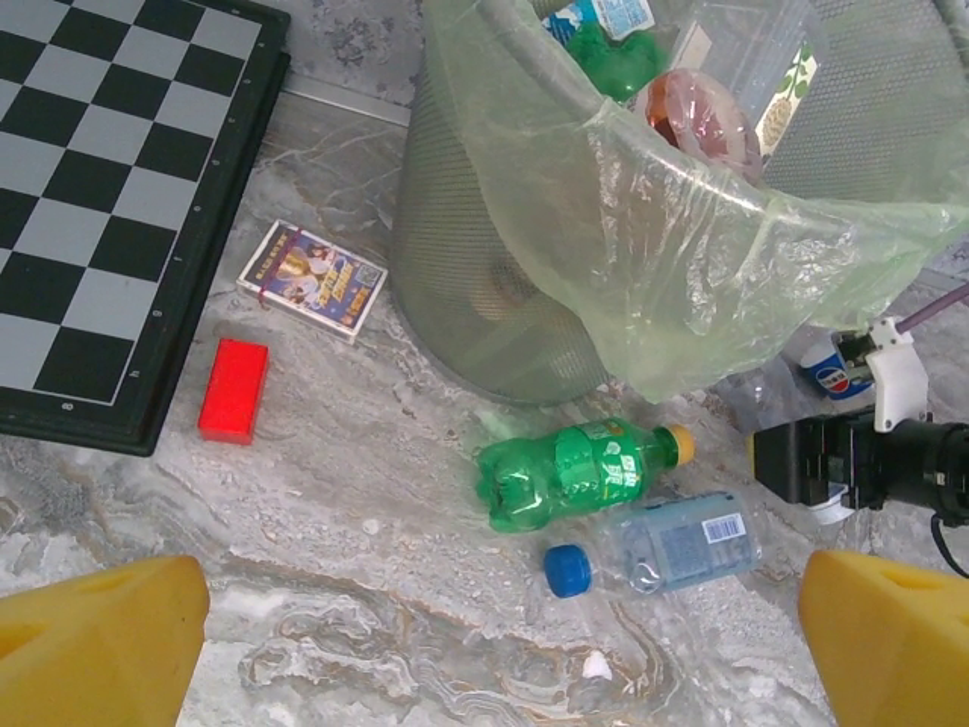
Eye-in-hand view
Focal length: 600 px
For someone standing behind the camera and facing the same way, is the blue cap at column 567, row 561 to their right or left of the red block at column 227, row 420?
right
If the image were spun a whole turn in its own plane, would the red block at column 227, row 420 lie to the right or left of the blue cap at column 567, row 561?
left
Reading the image line by line, starting at the top like a page of text, which of the blue cap at column 567, row 561 or the red block at column 227, row 420 comes later?
the blue cap
